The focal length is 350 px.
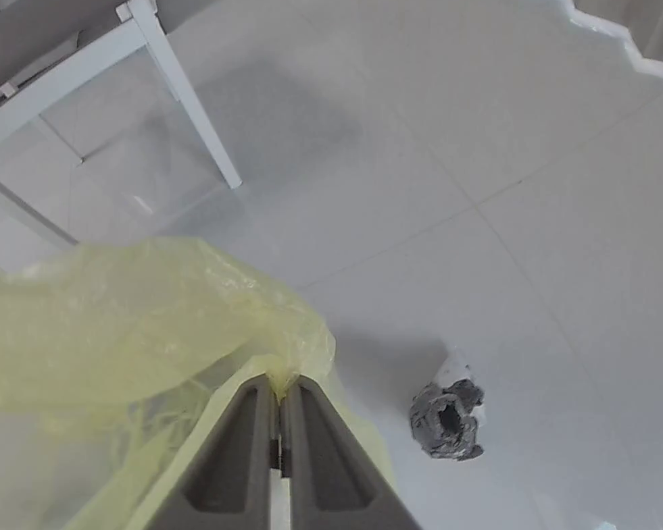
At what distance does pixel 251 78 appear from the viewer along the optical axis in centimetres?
80.1

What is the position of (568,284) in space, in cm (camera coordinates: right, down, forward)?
(39.0, 4.5, 53.5)

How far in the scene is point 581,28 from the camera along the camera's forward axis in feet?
2.503

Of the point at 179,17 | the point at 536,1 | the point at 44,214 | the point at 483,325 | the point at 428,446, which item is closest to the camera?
the point at 428,446

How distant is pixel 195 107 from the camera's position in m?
0.478

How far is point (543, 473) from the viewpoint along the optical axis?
0.440 meters

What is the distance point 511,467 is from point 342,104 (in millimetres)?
734

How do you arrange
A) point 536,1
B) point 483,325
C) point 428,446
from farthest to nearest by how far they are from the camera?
point 536,1, point 483,325, point 428,446

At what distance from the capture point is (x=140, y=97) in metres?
0.835

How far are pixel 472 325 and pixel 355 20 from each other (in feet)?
2.820

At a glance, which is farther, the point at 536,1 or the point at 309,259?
the point at 536,1

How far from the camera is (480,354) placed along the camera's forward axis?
1.694ft

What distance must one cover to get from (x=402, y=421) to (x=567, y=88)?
784mm

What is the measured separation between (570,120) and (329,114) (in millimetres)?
535

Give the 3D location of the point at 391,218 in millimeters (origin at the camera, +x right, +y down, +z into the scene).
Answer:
(106, -79, 614)

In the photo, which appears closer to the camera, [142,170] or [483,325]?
[483,325]

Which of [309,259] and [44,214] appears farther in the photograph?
[44,214]

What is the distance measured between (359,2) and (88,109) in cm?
92.9

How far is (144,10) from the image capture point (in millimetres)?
313

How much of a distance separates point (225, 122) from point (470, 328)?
0.664 metres

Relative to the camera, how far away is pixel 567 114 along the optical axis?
65.5 cm

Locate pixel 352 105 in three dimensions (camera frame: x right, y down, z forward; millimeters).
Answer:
(54, -348, 726)

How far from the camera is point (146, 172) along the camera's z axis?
0.720m
